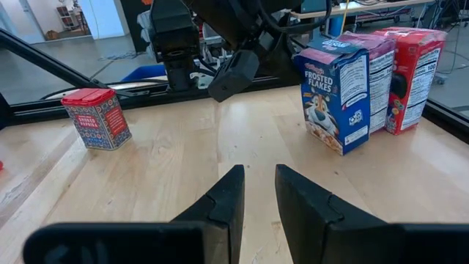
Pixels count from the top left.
Guess how far the red carton seen at <410, 73> is from the lens. Answer: approximately 26.4 cm
Gripper needs to go left or right to reach the red carton seen at <410, 73>? Answer: right
In the gripper frame, how far must I translate up or down so I'm aligned with the red carton seen at <410, 73>? Answer: up by 2.6 cm
